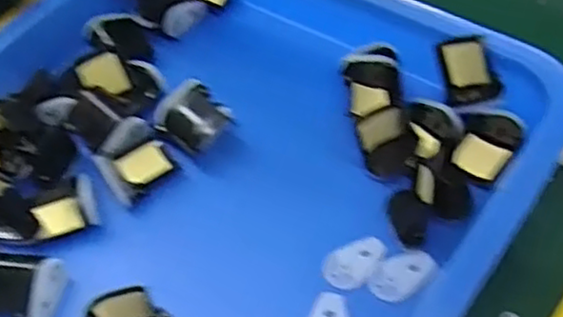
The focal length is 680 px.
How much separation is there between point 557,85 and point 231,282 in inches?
8.29

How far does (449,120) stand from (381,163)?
0.047 m

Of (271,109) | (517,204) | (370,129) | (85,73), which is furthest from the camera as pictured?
(271,109)

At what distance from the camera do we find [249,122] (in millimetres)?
448

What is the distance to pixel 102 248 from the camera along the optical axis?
38.4cm

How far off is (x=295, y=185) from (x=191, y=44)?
0.138 metres

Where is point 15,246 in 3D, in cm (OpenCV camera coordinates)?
(-14.7, 4.8, 38.0)

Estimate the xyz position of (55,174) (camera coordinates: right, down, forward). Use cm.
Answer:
(-13.6, 1.0, 41.3)

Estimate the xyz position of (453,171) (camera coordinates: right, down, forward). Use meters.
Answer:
(0.097, 0.007, 0.381)

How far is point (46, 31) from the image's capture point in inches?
18.17

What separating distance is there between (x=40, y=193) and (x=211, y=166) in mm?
101

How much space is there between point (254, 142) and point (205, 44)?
95 millimetres

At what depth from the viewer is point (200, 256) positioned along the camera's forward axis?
0.385 meters

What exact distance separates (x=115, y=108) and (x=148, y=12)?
83mm

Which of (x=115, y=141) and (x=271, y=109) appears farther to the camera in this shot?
(x=271, y=109)

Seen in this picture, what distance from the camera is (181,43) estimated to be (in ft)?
1.578

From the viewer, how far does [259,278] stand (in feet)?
1.249

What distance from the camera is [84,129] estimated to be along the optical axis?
0.426 meters

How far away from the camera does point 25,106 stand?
426mm

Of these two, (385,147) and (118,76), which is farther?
(118,76)

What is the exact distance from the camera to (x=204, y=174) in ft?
1.350

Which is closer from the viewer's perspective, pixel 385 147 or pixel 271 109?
pixel 385 147

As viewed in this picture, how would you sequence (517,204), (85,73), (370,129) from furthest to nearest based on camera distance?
(85,73)
(370,129)
(517,204)
